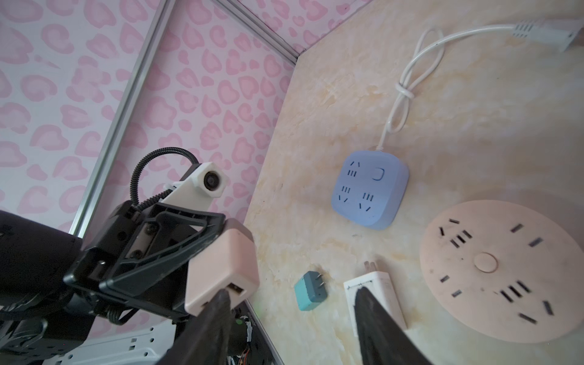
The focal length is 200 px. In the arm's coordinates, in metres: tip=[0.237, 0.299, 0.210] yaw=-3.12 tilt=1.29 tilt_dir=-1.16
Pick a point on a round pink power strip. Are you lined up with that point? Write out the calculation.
Round pink power strip: pixel (502, 261)
Where the gripper would land, going straight down: (459, 322)
Offset right in the image ≈ 0.055 m
Offset up in the image ≈ 0.035 m
Image right, in the arm's axes = (cos(yaw), sin(yaw)) = (cos(-3.12), sin(-3.12)) = (-1.000, -0.022)
Image up, in the arm's axes = (-sin(yaw), cos(yaw)) = (0.022, -1.000)
Move = offset right × image right + offset up × image up = 0.055 × (-1.000, -0.022) + 0.035 × (0.022, -1.000) = (-0.054, -0.036) m
New position = tip + move = (0.237, 0.299) + (-0.054, -0.036) = (0.183, 0.263) m
Distance to move = √((-0.054)² + (-0.036)²) = 0.065 m
Lined up (within 0.02 m)? 0.065 ≥ 0.02, so no
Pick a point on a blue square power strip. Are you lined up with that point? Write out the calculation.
Blue square power strip: pixel (372, 181)
Where the gripper would land, going straight down: (459, 322)
Offset right in the image ≈ -0.028 m
Offset up in the image ≈ 0.153 m
Image right, in the arm's axes = (cos(yaw), sin(yaw)) = (cos(-3.12), sin(-3.12)) = (-1.000, -0.022)
Image up, in the arm's axes = (-sin(yaw), cos(yaw)) = (0.022, -1.000)
Move = offset right × image right + offset up × image up = -0.028 × (-1.000, -0.022) + 0.153 × (0.022, -1.000) = (0.031, -0.152) m
New position = tip + move = (0.237, 0.299) + (0.031, -0.152) = (0.268, 0.147) m
Distance to move = √(0.031² + (-0.152)²) = 0.155 m
Lined up (within 0.02 m)? 0.155 ≥ 0.02, so no
